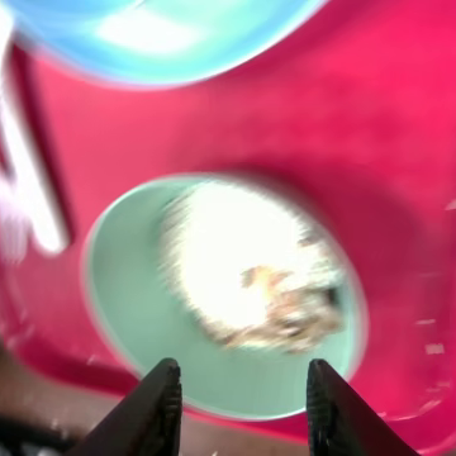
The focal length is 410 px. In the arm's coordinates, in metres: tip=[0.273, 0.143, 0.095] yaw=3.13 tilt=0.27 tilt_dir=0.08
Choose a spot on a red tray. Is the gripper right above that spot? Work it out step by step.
Red tray: pixel (397, 109)
Spot straight below the gripper: (305, 207)
Offset right in the image ≈ 0.032 m
Offset up in the image ≈ 0.044 m
Image right, in the arm's axes = (cos(yaw), sin(yaw)) = (cos(3.13), sin(3.13)) = (-1.000, 0.012)
Image up, in the arm's axes = (-sin(yaw), cos(yaw)) = (-0.012, -1.000)
Move = offset right * image right + offset up * image up = 0.032 * (-1.000, 0.012) + 0.044 * (-0.012, -1.000) = (-0.033, -0.044) m
New position = tip + move = (0.273, 0.143) + (-0.033, -0.044) = (0.240, 0.099) m
Distance to move = sqrt((-0.033)^2 + (-0.044)^2) = 0.055 m
Lined up (within 0.02 m)? 0.055 >= 0.02, so no
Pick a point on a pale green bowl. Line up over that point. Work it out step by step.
Pale green bowl: pixel (242, 381)
Spot straight below the gripper: (305, 207)
Offset right in the image ≈ -0.026 m
Offset up in the image ≈ -0.103 m
Image right, in the arm's axes = (cos(yaw), sin(yaw)) = (cos(3.13), sin(3.13)) = (-1.000, 0.012)
Image up, in the arm's axes = (-sin(yaw), cos(yaw)) = (-0.012, -1.000)
Move = offset right * image right + offset up * image up = -0.026 * (-1.000, 0.012) + (-0.103) * (-0.012, -1.000) = (0.027, 0.103) m
New position = tip + move = (0.273, 0.143) + (0.027, 0.103) = (0.300, 0.246) m
Distance to move = sqrt(0.027^2 + 0.103^2) = 0.106 m
Lined up to begin with (within 0.02 m)? 0.106 >= 0.02, so no
